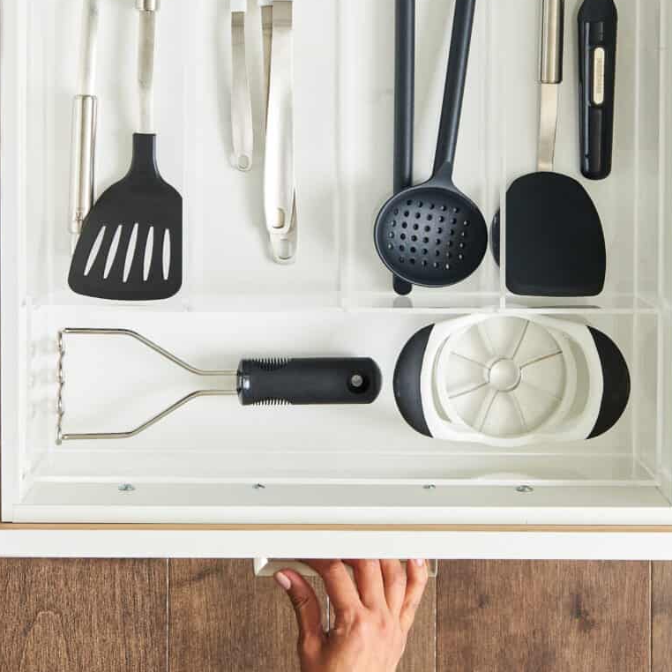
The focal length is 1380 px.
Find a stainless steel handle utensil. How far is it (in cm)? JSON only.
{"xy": [237, 382], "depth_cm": 110.4}
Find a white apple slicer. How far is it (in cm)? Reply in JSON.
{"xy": [511, 380], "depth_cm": 112.8}
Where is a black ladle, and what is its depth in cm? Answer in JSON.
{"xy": [441, 208], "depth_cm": 110.4}
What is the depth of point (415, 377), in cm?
112.1
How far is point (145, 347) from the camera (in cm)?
113.0
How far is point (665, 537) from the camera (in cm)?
99.8
